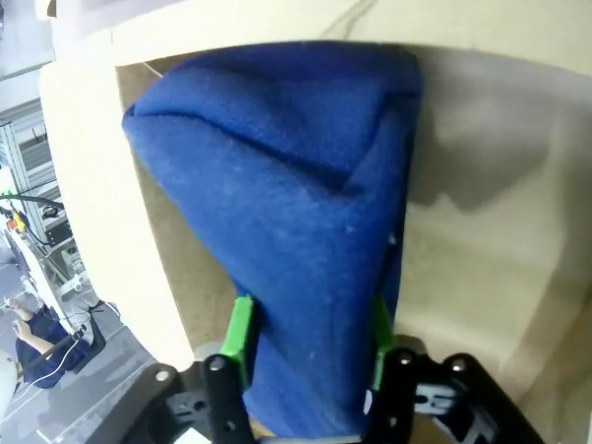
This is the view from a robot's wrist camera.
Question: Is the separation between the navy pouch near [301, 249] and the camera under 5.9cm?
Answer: No

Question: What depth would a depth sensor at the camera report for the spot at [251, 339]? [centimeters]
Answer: 11.6cm

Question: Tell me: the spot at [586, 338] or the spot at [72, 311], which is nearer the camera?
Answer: The spot at [586, 338]

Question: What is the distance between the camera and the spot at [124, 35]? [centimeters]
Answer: 9.9cm

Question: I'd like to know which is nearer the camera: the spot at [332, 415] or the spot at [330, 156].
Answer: The spot at [330, 156]

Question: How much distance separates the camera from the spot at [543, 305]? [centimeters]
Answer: 14.3cm

